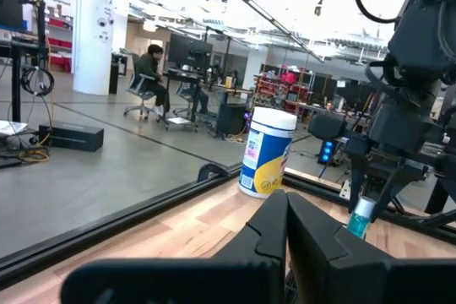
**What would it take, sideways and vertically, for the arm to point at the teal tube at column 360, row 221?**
Right 4 inches, then down 5 inches.

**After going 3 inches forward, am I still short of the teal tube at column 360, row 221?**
Yes.

